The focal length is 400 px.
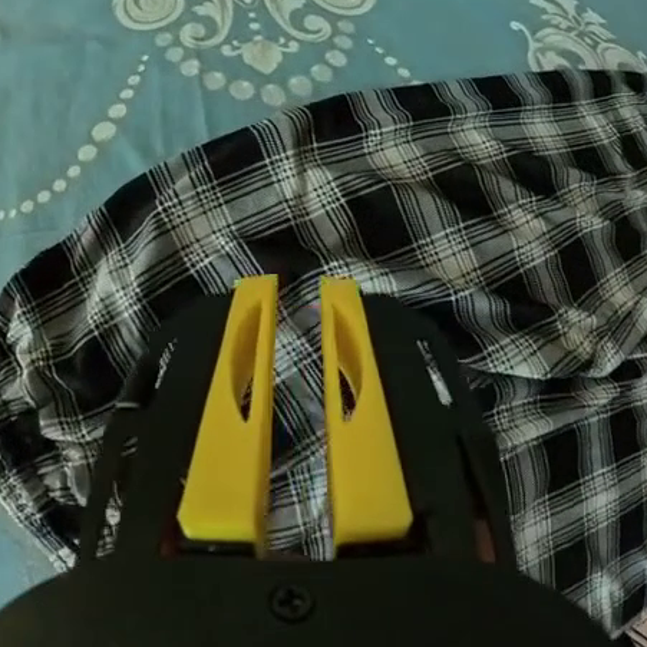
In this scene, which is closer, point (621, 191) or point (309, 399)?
point (309, 399)

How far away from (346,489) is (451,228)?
0.829ft

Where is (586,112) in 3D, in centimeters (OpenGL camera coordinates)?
(27.3, 20.7, -32.8)

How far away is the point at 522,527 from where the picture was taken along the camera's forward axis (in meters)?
0.268

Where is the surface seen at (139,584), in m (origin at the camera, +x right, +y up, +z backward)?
(-0.026, -0.039, -0.048)

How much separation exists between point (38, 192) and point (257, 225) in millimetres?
174

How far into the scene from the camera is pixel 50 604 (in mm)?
42

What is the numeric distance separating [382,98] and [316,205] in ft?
0.353

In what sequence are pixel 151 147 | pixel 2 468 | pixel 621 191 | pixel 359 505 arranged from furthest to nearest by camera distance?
pixel 621 191 → pixel 151 147 → pixel 2 468 → pixel 359 505

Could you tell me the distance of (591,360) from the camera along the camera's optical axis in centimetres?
27.5

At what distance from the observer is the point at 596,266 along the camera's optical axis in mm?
308

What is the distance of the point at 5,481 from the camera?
0.194m

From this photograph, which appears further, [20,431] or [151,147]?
[151,147]

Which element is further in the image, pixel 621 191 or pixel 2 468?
pixel 621 191

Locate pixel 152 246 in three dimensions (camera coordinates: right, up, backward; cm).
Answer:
(-10.8, 4.9, -23.8)

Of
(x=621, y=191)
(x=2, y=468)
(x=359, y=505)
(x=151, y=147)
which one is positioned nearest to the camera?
(x=359, y=505)

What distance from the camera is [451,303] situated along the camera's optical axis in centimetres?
27.0

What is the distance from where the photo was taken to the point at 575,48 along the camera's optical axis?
1.118ft

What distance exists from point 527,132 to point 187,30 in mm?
312

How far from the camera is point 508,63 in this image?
320mm

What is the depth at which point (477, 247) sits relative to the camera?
0.288 meters

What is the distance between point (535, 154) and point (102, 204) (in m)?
0.353

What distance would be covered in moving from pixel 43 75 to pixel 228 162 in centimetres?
20.5
